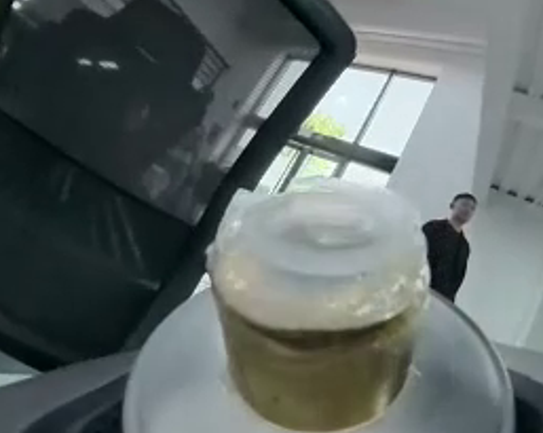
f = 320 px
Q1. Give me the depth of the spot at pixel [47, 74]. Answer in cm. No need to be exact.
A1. 34 cm

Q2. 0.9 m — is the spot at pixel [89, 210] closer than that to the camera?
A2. Yes

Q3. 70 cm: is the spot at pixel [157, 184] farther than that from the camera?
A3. No

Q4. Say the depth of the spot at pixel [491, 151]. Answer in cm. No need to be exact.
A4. 237 cm

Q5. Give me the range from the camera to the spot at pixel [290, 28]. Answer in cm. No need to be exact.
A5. 32 cm

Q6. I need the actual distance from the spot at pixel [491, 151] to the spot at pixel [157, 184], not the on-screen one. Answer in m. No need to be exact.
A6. 2.90 m

